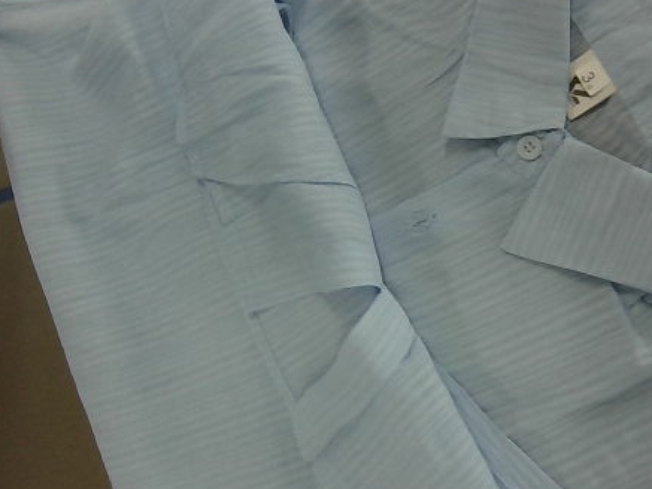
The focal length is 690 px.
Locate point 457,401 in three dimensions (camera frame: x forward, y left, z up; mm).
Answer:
(345, -66, -79)

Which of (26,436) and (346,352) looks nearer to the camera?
(346,352)

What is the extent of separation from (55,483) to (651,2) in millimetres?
467

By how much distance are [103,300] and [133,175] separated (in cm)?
8.1

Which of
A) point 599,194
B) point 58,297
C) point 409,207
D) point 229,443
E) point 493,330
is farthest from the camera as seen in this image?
point 58,297

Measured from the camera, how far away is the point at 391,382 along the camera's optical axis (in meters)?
0.33

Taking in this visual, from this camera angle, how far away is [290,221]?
1.207 feet

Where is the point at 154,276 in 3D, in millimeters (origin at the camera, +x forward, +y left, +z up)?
(435, 106, -20)

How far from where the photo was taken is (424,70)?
14.21 inches

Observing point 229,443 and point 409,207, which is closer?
point 409,207

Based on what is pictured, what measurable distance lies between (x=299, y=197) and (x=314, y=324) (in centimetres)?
6.7

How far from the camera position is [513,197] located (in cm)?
33.7

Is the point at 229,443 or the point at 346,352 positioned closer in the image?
the point at 346,352

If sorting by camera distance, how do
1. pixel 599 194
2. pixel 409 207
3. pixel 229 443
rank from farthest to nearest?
pixel 229 443 → pixel 409 207 → pixel 599 194

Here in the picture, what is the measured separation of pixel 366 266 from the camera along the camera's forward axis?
0.35 meters

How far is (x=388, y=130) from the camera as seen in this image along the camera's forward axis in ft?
1.22

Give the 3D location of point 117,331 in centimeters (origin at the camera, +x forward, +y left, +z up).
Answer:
(43.8, 12.9, -5.4)

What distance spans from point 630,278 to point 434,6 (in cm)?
17.0

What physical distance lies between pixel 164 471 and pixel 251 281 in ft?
0.42

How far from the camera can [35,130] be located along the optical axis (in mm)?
470

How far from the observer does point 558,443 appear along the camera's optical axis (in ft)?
1.07

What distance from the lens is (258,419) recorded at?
0.40m

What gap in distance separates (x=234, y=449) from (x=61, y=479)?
6.15 inches
